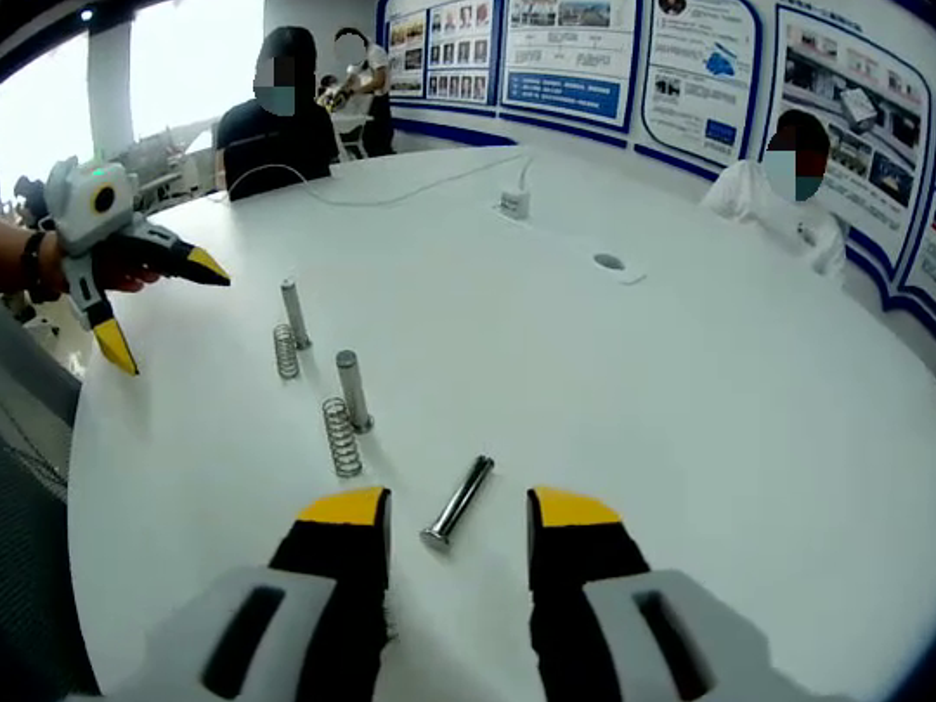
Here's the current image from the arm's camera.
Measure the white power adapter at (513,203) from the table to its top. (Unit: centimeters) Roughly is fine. 4
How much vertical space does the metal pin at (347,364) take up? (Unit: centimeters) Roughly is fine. 6
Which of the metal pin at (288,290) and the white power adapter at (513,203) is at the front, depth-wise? metal pin
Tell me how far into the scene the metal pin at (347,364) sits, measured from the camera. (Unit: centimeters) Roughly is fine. 18
